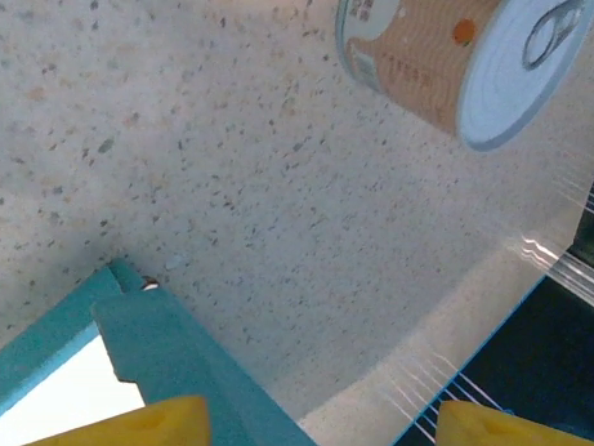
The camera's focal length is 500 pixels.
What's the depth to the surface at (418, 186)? 31.5 cm
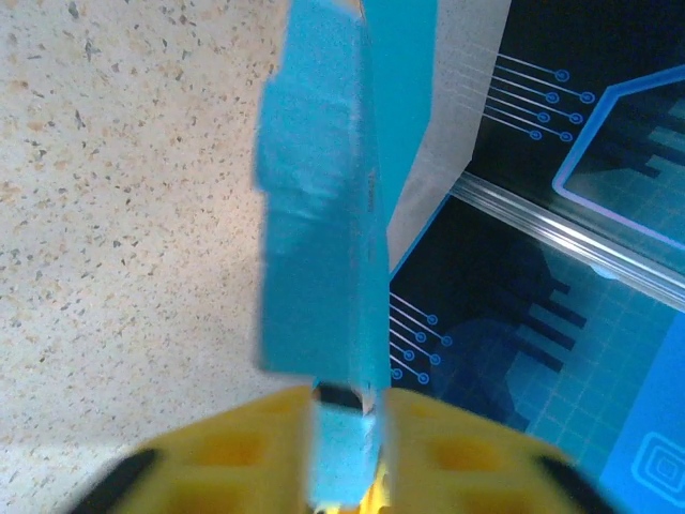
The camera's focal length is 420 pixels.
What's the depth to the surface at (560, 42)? 49.2 cm
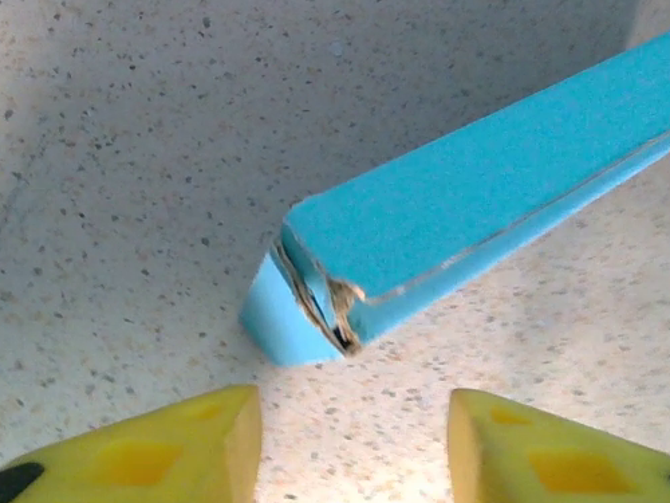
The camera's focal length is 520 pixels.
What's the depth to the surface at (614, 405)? 27.1 cm
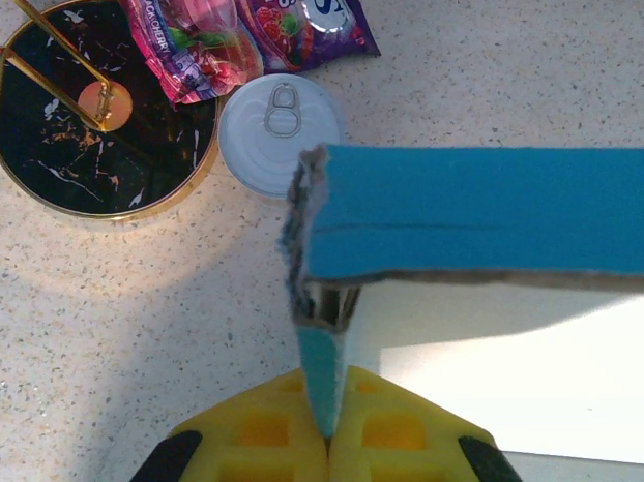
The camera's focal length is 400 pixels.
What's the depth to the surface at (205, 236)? 29.4 cm
